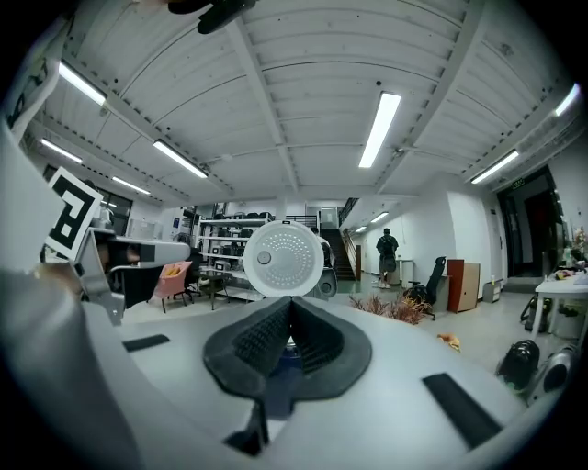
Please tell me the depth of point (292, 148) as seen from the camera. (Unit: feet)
It's about 7.0 feet away.
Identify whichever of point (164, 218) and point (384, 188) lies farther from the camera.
Point (164, 218) lies farther out.
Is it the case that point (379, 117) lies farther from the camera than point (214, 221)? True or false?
false
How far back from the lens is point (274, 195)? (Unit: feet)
It's roughly 11.4 feet from the lens.
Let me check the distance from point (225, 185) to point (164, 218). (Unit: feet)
I get 11.6 feet.
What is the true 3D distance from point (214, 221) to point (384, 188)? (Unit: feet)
I'd say 14.0 feet.
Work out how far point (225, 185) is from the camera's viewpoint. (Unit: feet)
Somewhere near 11.2 feet.
